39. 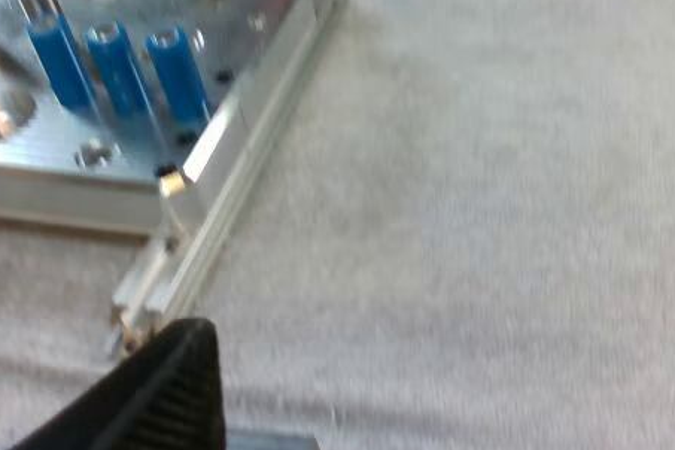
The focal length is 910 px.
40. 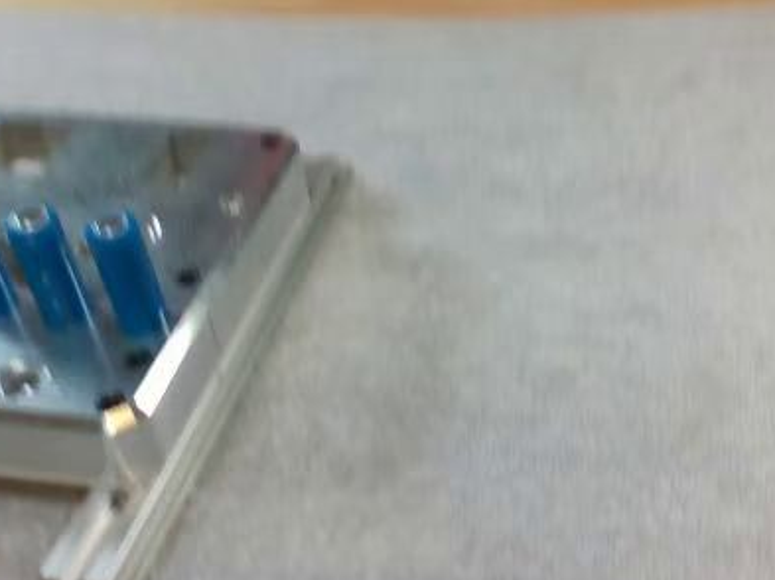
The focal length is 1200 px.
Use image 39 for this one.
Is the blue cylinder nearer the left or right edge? left
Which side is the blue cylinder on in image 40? left
